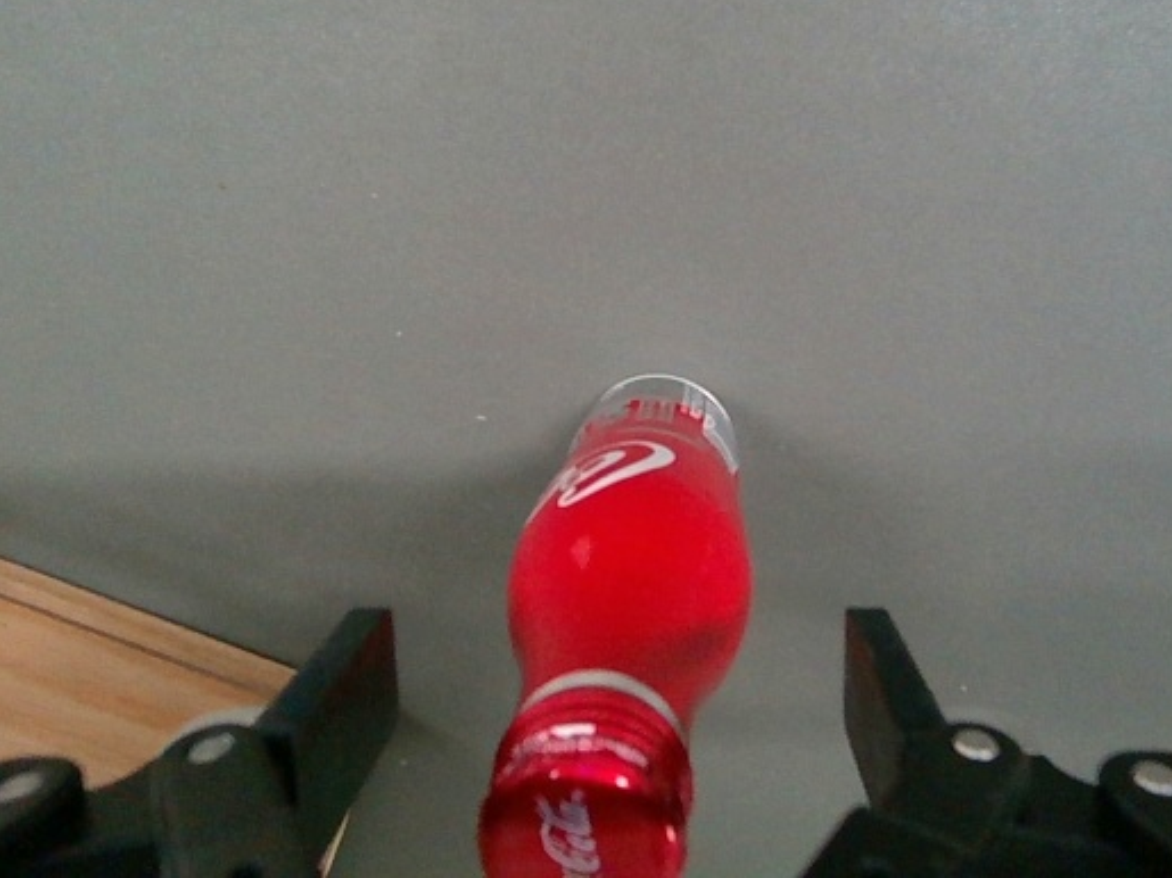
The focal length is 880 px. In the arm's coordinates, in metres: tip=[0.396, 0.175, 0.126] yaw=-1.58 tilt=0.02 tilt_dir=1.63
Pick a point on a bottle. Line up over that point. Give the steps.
Bottle: at (631, 565)
Spot straight below the gripper: (608, 634)
Error right in the picture ≈ 0.003 m
Error up in the picture ≈ 0.006 m
Picture right, in the arm's axes = (cos(yaw), sin(yaw)) = (cos(-1.58), sin(-1.58)) = (-0.009, -1.000)
Picture up, in the arm's axes = (-sin(yaw), cos(yaw)) = (1.000, -0.009)
Move = error right × picture right + error up × picture up = 0.003 × (-0.009, -1.000) + 0.006 × (1.000, -0.009) = (0.006, -0.003) m
Target = tip + move = (0.396, 0.175) + (0.006, -0.003) = (0.402, 0.172) m
Length of the move = √(0.006² + (-0.003)²) = 0.007 m
Lined up already (within 0.02 m)? 0.007 < 0.02, so yes
